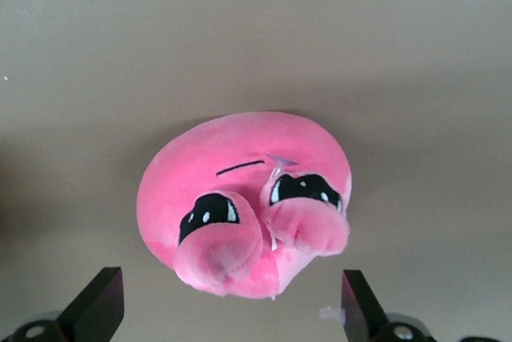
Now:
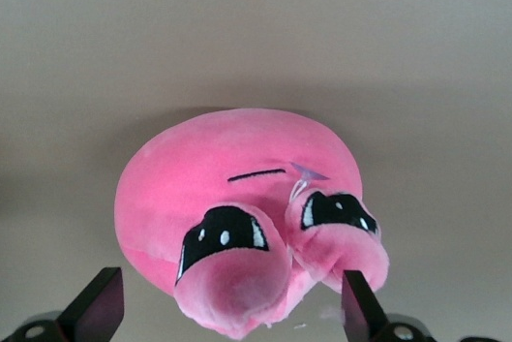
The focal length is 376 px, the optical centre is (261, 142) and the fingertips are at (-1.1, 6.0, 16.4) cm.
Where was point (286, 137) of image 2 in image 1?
[265, 133]
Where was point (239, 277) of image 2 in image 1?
[214, 244]
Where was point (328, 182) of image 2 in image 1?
[299, 167]
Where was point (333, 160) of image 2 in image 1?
[311, 149]
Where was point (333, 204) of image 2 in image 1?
[298, 183]
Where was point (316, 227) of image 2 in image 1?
[280, 202]
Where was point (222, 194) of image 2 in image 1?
[211, 186]
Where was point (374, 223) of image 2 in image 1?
[337, 196]
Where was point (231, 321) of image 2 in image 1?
[211, 279]
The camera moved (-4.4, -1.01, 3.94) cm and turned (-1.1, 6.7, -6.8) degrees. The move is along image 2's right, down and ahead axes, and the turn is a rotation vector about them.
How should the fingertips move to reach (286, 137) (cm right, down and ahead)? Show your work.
In image 1: (265, 133)
Lens distortion: small
Corrected for the turn = (265, 133) rotated by (1.1, -6.7, 6.8) degrees = (222, 124)
Parallax in x = 222 − 286 = -64 px
Pixels from centre = 222 − 261 = -39 px
Depth = (focal length × move right − pixels from centre × move ahead) ÷ parallax = (376 × (-4.4) − (-39) × 3.94) ÷ (-64) = (-1654.4 − (-153.66)) ÷ (-64) = -1500.74 ÷ (-64) = 23.4 cm
Right of the camera = (x − centre x) × depth ÷ focal length = (286 − 261) × 23.4 ÷ 376 = 1.6 cm
Down from the camera = (y − centre y) × depth ÷ focal length = (137 − 142) × 23.4 ÷ 376 = -0.3 cm
Offset = (right, down, depth) − fingertips = (1.6, -0.3, 23.4) − (-1.1, 6.0, 16.4) = (2.7, -6.3, 7.0) cm
Between the fingers? no
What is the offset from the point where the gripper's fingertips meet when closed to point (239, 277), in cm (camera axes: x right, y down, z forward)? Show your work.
In image 1: (214, 244)
Lens distortion: small
Corrected for the turn = (214, 244) rotated by (1.1, -6.7, 6.8) degrees = (157, 230)
Parallax in x = 157 − 239 = -82 px
Pixels from centre = 157 − 261 = -104 px
Depth = (focal length × move right − pixels from centre × move ahead) ÷ parallax = (376 × (-4.4) − (-104) × 3.94) ÷ (-82) = (-1654.4 − (-409.76)) ÷ (-82) = -1244.64 ÷ (-82) = 15.2 cm
Right of the camera = (x − centre x) × depth ÷ focal length = (239 − 261) × 15.2 ÷ 376 = -0.9 cm
Down from the camera = (y − centre y) × depth ÷ focal length = (277 − 142) × 15.2 ÷ 376 = 5.5 cm
Offset = (right, down, depth) − fingertips = (-0.9, 5.5, 15.2) − (-1.1, 6.0, 16.4) = (0.2, -0.5, -1.2) cm
Between the fingers? yes
